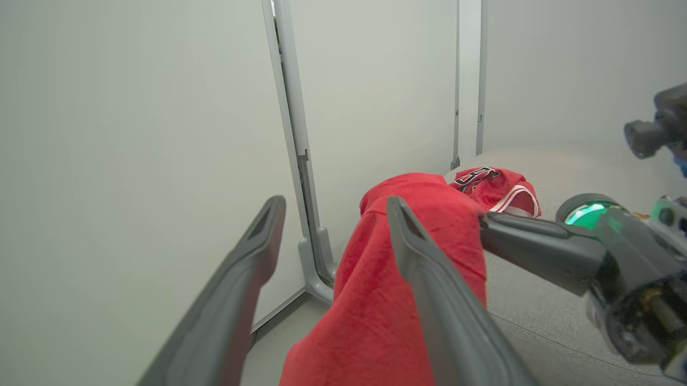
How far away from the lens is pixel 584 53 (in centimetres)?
97.1

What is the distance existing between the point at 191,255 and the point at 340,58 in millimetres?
672

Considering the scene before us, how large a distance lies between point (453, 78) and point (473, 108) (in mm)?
196

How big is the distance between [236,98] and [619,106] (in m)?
1.345

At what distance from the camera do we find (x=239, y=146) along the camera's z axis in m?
0.617

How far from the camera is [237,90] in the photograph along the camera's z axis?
59.4 cm

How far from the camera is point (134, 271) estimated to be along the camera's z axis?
496 mm

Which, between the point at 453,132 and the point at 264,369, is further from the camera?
the point at 453,132

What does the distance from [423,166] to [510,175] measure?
0.862 metres

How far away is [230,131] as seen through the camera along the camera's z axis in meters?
0.597

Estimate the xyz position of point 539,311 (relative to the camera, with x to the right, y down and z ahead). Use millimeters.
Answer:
(258, 167, 338)

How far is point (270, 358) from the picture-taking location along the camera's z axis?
0.701m

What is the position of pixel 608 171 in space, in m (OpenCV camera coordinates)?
(0.752, -0.039, 0.717)

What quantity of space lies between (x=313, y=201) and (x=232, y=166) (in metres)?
0.283

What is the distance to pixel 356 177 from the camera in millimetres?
950

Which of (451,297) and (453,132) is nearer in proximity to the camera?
(451,297)

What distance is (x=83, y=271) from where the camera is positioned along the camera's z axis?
43.7 cm

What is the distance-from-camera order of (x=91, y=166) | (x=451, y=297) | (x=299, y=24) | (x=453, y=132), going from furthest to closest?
(x=453, y=132) > (x=299, y=24) > (x=91, y=166) > (x=451, y=297)

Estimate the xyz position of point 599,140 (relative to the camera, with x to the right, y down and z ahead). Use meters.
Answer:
(1.034, -0.183, 1.023)

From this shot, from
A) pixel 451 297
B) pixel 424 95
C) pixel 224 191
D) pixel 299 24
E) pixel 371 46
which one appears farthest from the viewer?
pixel 424 95

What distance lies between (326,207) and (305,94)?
0.357 meters

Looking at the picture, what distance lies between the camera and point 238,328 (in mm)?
62

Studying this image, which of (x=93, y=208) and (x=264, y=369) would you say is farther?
(x=264, y=369)
